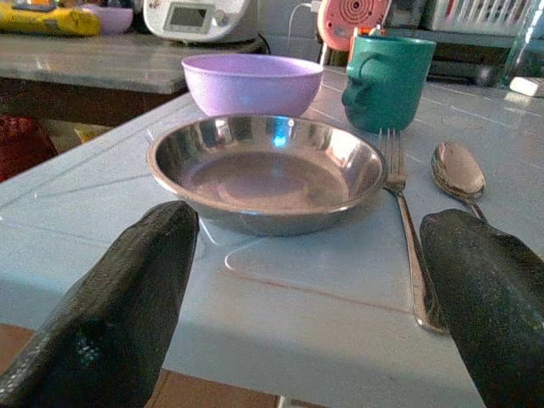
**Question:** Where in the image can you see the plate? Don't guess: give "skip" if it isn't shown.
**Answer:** (268, 171)

